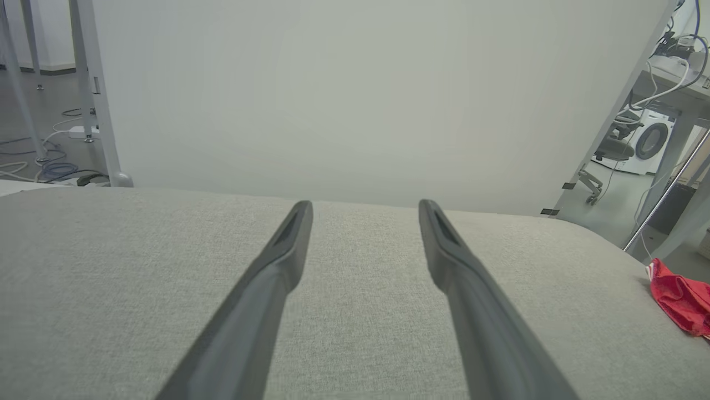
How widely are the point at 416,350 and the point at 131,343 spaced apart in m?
0.230

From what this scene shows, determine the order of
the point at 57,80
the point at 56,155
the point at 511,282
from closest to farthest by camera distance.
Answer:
the point at 511,282 < the point at 56,155 < the point at 57,80

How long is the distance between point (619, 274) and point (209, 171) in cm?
83.3

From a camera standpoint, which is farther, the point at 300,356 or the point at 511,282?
the point at 511,282

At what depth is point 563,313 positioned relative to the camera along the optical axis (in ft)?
1.026

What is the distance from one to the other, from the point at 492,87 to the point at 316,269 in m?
0.574

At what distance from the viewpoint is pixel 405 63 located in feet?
1.876

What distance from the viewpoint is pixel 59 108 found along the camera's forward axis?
1604mm

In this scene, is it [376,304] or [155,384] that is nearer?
[155,384]

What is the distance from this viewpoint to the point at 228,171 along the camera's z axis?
2.127 feet

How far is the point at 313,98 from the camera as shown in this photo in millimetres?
587

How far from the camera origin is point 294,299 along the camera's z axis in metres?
0.259

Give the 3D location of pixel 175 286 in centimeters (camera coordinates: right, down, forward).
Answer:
(-16.7, 9.1, 24.7)

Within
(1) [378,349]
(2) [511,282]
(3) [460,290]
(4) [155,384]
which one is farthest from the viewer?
(2) [511,282]

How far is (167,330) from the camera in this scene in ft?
0.692

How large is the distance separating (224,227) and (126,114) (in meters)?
0.452

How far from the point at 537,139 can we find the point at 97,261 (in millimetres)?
870

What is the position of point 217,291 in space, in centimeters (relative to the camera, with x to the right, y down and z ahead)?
(-12.9, 9.6, 25.1)

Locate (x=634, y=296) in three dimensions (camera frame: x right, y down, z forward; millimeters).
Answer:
(409, 158, 373)

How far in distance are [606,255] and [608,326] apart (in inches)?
9.43

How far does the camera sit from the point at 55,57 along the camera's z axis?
7.275ft

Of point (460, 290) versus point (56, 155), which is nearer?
point (460, 290)

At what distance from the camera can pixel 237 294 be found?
6.6 centimetres
